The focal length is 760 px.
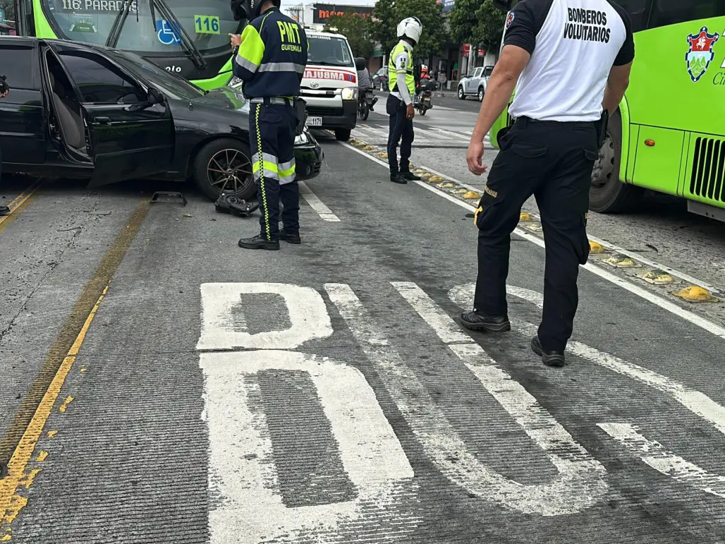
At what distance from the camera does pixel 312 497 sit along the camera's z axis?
271 centimetres

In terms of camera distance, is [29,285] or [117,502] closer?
[117,502]

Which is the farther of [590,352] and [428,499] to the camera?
[590,352]

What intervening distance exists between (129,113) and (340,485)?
572cm

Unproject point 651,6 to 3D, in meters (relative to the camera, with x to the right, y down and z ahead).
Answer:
(2.87, -2.63, 7.65)

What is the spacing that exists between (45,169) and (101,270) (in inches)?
115

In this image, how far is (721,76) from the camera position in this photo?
6566 millimetres

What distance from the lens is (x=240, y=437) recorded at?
3.09 meters

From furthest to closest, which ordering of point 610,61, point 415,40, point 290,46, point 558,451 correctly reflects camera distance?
point 415,40 → point 290,46 → point 610,61 → point 558,451

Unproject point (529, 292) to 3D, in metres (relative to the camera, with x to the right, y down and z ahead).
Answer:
(1.18, 0.14, 5.43)

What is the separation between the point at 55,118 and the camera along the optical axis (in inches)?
301

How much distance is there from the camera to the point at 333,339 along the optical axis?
4228 millimetres

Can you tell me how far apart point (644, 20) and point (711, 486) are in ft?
19.9

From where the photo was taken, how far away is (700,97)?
22.5 feet

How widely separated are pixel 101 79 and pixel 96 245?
8.13 feet

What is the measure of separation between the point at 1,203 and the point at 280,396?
5.38 meters

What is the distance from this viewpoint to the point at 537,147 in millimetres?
3935

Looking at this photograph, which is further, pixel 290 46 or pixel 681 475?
pixel 290 46

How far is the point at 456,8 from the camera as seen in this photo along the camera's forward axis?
49.8 metres

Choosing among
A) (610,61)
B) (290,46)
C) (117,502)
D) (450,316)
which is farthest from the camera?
(290,46)

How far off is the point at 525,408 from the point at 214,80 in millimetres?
10003

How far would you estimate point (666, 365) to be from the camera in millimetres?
4147

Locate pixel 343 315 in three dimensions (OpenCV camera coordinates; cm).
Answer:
(-12, 26, 464)
